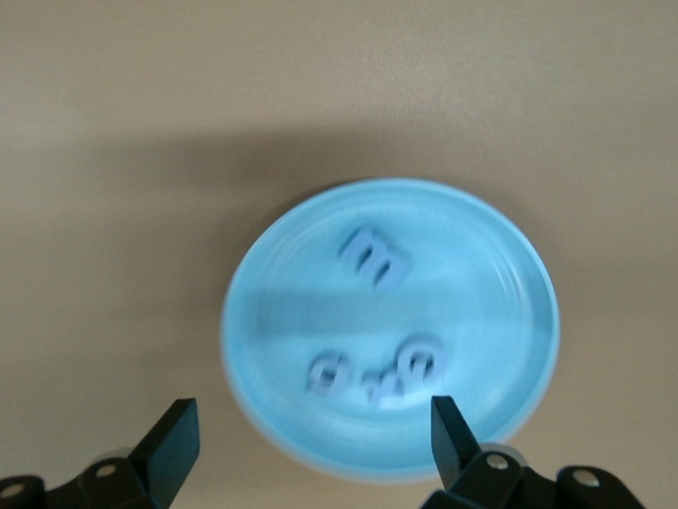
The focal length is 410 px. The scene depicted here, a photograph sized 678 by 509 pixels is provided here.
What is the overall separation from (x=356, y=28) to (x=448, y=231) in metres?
0.121

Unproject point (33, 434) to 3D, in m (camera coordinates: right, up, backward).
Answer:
(-0.228, -0.131, -0.300)

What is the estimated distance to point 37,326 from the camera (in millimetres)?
272

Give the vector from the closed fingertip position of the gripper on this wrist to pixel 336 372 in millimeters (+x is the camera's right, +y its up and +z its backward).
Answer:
(7, -16, -103)

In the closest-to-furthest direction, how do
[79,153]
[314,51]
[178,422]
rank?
[178,422]
[314,51]
[79,153]

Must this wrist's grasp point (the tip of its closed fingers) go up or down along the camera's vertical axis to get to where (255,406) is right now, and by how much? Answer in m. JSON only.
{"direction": "down", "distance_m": 0.035}

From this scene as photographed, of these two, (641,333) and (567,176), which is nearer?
(567,176)

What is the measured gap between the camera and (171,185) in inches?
9.47

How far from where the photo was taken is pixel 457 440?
11.6cm

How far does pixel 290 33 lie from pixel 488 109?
114mm

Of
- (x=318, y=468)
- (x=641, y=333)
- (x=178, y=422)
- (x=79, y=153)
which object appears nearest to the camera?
(x=178, y=422)

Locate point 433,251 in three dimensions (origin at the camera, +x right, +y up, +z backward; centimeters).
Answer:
(5.5, 0.3, -24.4)

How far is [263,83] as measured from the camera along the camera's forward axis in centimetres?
22.2

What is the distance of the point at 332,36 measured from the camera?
214mm

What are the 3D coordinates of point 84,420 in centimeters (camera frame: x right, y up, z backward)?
(-18.7, -11.9, -29.5)

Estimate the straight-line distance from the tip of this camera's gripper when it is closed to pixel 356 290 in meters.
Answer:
0.099

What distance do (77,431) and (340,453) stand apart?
194 mm

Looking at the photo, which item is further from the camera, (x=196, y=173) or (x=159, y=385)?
(x=159, y=385)

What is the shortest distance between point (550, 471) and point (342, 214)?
0.792 ft

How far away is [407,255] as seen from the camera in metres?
0.245

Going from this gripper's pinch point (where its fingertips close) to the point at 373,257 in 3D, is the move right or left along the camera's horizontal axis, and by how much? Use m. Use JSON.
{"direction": "right", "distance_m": 0.030}

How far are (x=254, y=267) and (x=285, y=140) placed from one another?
0.074 meters

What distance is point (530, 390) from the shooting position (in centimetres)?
24.8

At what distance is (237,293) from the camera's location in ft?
0.770

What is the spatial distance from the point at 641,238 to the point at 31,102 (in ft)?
1.183

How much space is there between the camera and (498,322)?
254 mm

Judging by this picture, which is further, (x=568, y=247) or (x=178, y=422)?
(x=568, y=247)
